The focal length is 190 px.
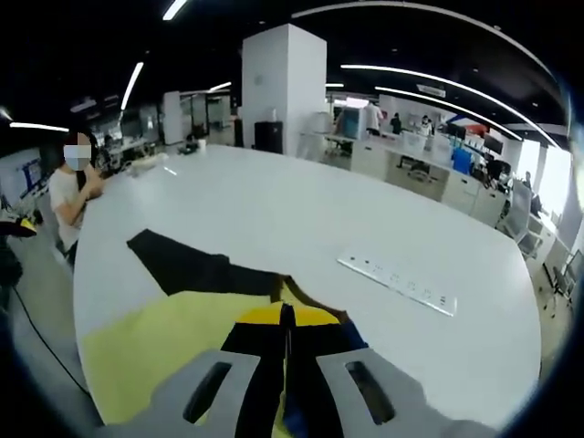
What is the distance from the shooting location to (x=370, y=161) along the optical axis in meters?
2.034

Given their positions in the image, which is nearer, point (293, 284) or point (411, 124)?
point (293, 284)

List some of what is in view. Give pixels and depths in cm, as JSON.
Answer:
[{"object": "table", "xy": [301, 209], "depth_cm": 58.1}, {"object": "long white strip", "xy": [397, 283], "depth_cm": 33.3}, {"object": "shirt", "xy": [155, 346], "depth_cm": 20.1}]

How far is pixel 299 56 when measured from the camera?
207.8cm

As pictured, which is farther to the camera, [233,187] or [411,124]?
[411,124]

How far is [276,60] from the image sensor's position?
208.7cm

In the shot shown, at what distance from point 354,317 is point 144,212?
712 mm

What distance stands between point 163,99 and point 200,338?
667.3 centimetres

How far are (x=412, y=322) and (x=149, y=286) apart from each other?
1.671 feet

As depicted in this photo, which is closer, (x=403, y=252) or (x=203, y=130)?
(x=403, y=252)

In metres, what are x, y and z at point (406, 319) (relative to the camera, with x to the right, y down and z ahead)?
(0.207, 0.175, 0.259)

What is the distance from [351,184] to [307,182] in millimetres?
188

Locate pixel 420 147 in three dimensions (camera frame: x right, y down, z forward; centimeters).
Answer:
(142.5, -78.5, 162.6)

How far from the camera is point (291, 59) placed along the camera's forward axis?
2.026m

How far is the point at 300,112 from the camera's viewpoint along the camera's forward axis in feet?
8.508

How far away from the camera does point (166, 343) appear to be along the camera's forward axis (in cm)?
21.1

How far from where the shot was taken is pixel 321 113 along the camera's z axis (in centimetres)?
223.9

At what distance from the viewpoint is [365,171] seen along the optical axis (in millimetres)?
2116
